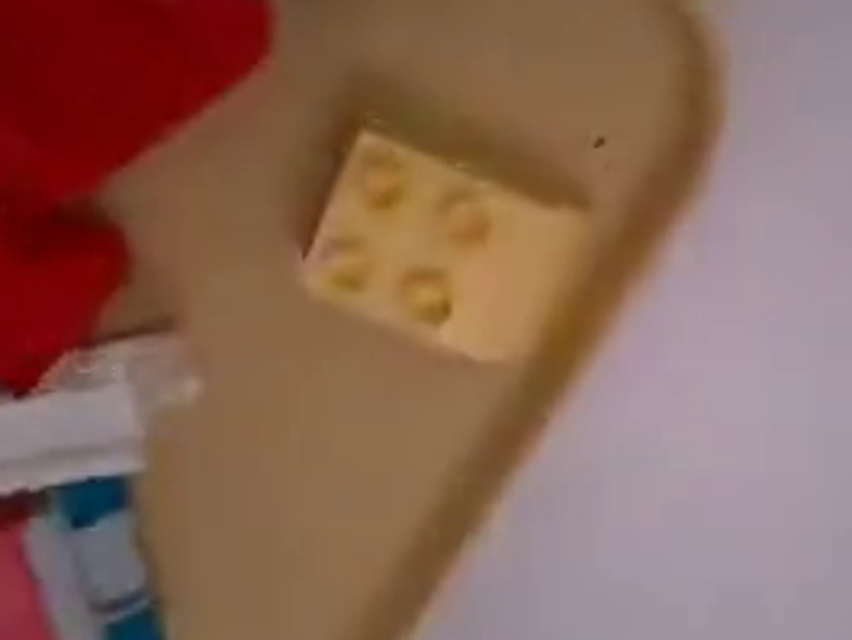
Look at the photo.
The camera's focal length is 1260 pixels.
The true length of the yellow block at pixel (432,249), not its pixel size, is 4.6 centimeters.
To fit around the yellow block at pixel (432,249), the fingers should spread 3.3 centimeters.
